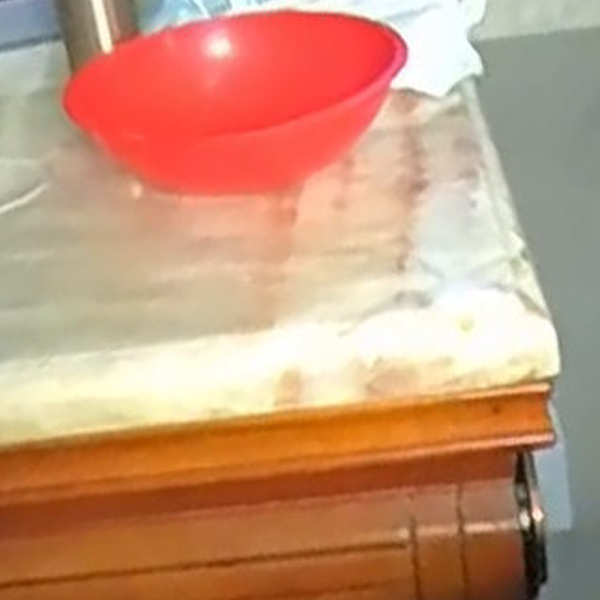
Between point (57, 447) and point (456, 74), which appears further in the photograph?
point (456, 74)

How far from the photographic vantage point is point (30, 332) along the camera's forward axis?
86.4 cm

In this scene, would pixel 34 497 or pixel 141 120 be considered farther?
pixel 141 120

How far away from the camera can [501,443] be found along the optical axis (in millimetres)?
841

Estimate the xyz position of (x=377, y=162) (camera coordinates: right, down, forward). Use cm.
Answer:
(6.0, -10.6, 103.3)

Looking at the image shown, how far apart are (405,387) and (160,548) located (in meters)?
0.212

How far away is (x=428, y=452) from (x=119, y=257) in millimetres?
263

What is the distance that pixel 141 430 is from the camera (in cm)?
83.3

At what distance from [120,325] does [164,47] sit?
29.7cm

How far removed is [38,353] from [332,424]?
190mm

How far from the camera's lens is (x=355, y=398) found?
813 mm

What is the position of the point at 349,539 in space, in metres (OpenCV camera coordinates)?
(0.033, 0.157, 0.887)

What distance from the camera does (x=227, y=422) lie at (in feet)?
2.713

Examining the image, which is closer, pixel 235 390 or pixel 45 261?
pixel 235 390

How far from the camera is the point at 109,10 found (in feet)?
3.884

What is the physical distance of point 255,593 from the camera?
0.914 meters

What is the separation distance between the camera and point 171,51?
1057 millimetres

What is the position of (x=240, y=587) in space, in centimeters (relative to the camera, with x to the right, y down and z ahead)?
(-4.0, 19.4, 91.1)

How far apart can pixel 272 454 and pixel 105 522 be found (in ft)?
0.410

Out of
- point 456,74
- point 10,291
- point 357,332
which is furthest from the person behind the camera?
point 456,74

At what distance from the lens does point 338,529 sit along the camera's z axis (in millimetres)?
882

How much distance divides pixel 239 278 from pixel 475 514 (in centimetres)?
21.9

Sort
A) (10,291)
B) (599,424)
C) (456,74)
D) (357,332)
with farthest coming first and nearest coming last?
(599,424)
(456,74)
(10,291)
(357,332)
